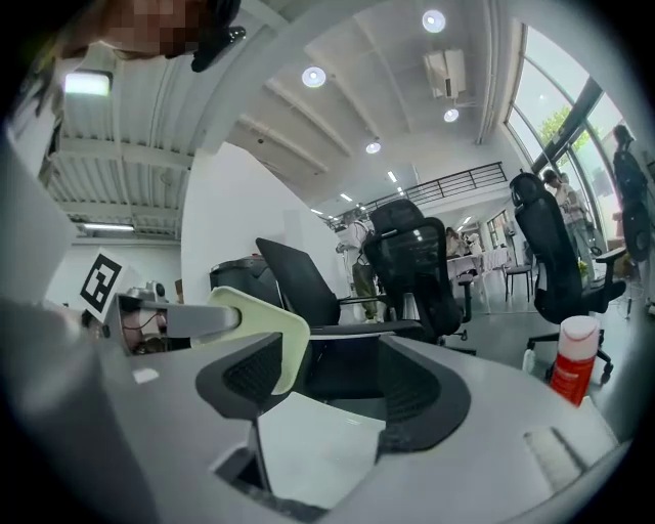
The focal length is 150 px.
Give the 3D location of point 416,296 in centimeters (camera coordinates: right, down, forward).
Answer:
(46.1, 20.6, 75.7)

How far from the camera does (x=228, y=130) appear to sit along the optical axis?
1062 mm

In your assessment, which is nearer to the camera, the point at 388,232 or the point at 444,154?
the point at 388,232

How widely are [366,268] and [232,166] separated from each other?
2.643 metres

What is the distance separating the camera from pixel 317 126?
14.342ft

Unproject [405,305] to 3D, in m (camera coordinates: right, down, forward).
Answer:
(0.418, 0.263, 0.787)

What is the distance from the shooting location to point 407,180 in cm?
514.2

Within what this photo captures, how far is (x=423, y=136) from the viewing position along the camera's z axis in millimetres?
4230

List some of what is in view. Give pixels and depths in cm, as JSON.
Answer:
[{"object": "dish", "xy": [261, 322], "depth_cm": 14.5}]

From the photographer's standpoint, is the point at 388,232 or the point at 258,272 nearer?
the point at 388,232

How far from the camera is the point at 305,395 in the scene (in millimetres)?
397

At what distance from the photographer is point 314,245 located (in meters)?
3.613

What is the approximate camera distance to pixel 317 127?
4.427m

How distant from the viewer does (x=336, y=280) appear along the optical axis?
4.011 meters

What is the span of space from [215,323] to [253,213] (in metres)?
2.727

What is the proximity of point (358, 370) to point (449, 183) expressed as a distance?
249.58 inches

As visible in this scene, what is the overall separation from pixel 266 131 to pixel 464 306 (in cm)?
636.7

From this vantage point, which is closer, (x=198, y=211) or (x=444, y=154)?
(x=198, y=211)
